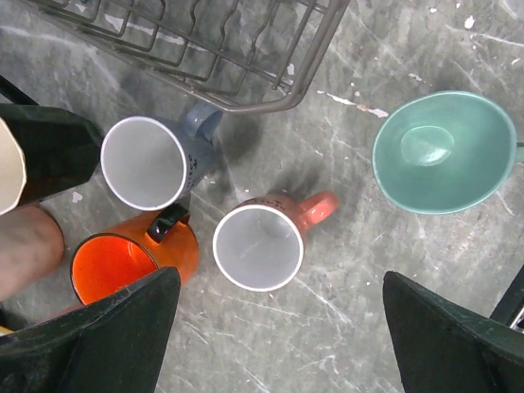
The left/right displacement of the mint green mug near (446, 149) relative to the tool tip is 135 mm right.
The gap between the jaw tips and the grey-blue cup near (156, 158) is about 223 mm.
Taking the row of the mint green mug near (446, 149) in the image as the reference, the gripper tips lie below it.
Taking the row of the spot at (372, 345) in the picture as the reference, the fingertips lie above it.
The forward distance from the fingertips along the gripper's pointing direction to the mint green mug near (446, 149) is 172 mm.
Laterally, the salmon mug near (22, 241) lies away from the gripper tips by 255 mm left.
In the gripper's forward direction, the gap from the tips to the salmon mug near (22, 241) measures 135 mm.
